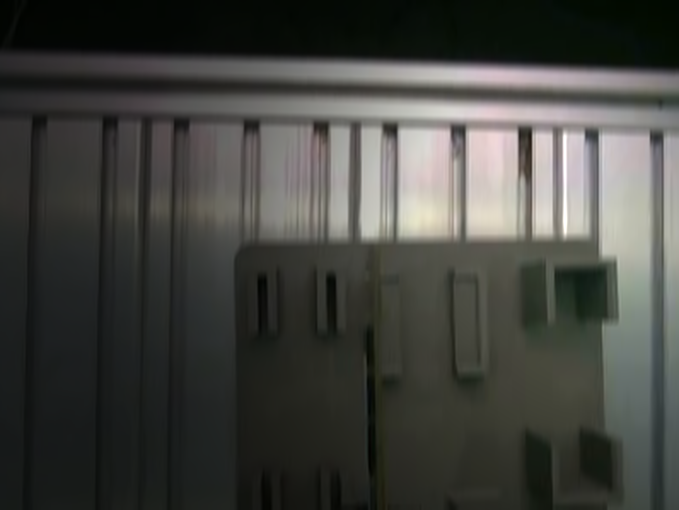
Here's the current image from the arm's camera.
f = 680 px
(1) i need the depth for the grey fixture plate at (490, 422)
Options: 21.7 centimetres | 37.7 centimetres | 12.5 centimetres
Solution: 37.7 centimetres
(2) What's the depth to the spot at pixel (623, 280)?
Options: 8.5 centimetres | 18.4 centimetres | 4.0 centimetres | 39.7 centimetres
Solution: 39.7 centimetres
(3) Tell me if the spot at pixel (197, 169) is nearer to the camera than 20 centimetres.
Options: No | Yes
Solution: No
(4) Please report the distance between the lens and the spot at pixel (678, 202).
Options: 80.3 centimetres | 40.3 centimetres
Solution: 40.3 centimetres
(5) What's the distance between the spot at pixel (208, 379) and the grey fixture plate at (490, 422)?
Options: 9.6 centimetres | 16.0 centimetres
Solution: 16.0 centimetres
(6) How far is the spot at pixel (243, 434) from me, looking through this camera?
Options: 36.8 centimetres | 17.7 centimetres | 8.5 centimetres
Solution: 36.8 centimetres
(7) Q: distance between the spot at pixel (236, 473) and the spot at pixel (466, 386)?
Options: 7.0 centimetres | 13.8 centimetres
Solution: 13.8 centimetres
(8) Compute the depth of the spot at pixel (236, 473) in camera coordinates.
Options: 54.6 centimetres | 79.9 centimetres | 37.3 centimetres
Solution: 37.3 centimetres
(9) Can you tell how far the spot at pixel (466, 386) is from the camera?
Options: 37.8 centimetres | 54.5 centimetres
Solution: 37.8 centimetres
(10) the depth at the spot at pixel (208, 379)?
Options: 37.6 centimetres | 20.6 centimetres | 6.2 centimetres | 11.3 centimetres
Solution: 37.6 centimetres
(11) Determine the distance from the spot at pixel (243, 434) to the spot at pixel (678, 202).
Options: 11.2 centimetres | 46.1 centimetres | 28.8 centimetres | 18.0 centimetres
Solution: 28.8 centimetres
